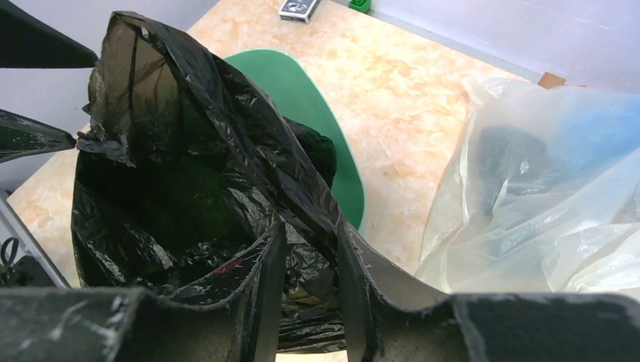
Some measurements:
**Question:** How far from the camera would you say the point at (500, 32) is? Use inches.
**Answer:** 20.5 inches

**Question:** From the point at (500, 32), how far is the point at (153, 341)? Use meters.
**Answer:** 0.630 meters

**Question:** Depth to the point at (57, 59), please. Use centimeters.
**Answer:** 22.8 centimeters

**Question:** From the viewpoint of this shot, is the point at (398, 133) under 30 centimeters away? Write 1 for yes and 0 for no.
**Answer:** 0

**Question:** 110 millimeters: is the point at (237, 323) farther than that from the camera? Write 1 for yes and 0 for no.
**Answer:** 0

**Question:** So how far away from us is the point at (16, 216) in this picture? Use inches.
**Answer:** 23.1 inches

